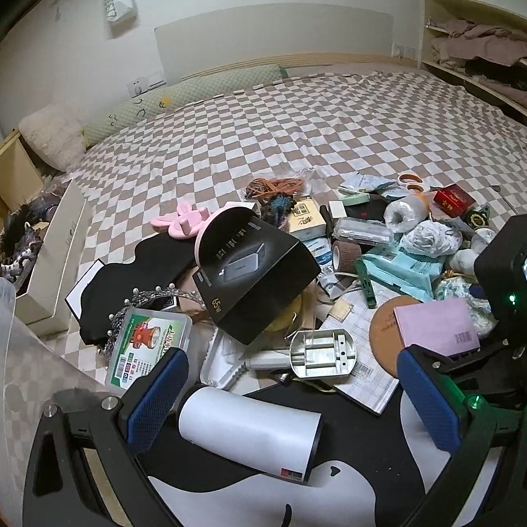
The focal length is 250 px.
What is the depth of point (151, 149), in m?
0.576
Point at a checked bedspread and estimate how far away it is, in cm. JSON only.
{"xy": [313, 121], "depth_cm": 55.9}
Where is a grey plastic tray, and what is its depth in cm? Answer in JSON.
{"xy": [321, 352], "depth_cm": 22.9}
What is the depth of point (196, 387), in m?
0.211
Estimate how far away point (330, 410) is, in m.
0.224
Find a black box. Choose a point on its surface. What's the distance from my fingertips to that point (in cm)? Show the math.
Where the fingertips would meet: pixel (289, 342), depth ~ 13.1 cm
Black box: pixel (253, 275), depth ~ 20.5 cm
Forward = object depth - fingertip depth = 20.5 - 13.1 = 7.4 cm
Right of the fingertips ~ -3.0 cm
Down from the fingertips ~ -3.7 cm
Distance = sqrt(forward**2 + right**2 + down**2) = sqrt(7.4**2 + (-3.0)**2 + (-3.7)**2) = 8.8 cm
